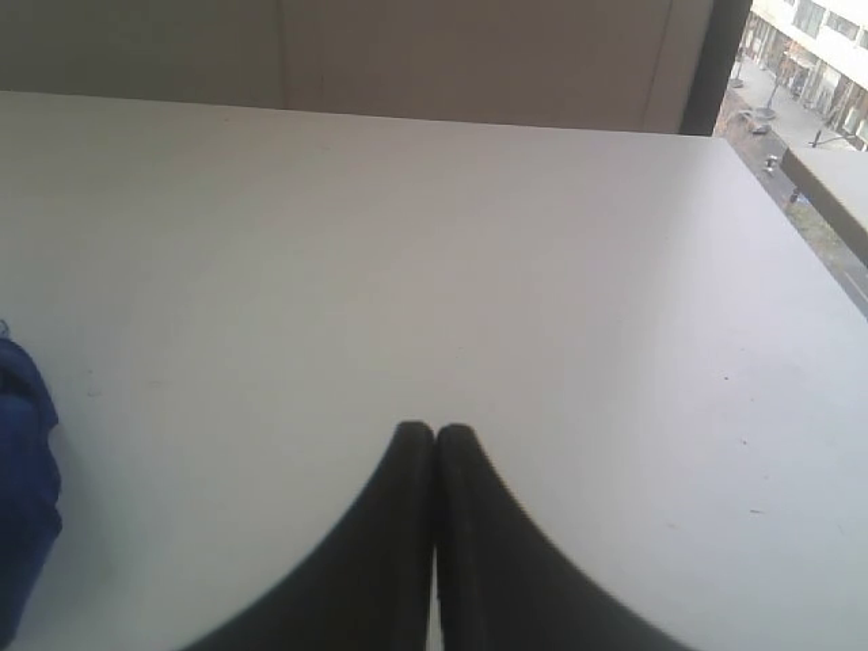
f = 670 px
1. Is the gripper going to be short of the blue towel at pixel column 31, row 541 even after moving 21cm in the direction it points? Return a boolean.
false
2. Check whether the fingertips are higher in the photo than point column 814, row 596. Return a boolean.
true
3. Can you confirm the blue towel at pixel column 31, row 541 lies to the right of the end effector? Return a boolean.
false
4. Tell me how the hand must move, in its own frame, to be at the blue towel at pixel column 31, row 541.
15.6cm to the left, 11.2cm down, 11.6cm forward
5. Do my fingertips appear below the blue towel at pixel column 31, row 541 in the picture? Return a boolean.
false
